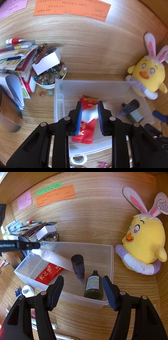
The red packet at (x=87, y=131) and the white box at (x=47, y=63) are 203 mm apart.
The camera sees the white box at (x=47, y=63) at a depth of 180 mm.
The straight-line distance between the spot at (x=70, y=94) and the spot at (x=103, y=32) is 219 mm.
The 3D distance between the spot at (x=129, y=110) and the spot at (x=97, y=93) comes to 112 mm.
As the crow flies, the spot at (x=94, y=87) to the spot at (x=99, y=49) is 137 mm.
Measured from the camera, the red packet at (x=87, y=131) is 178 mm away.
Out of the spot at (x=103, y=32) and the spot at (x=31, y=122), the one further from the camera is the spot at (x=103, y=32).
